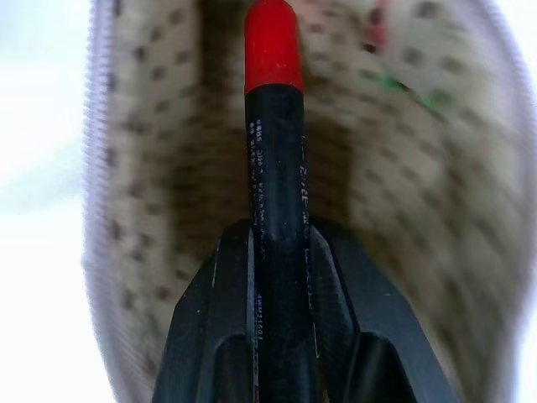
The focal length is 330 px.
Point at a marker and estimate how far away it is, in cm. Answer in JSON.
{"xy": [284, 340], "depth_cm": 8.0}
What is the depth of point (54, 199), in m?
0.15
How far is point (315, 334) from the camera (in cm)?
8.0
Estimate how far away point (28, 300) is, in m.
0.14
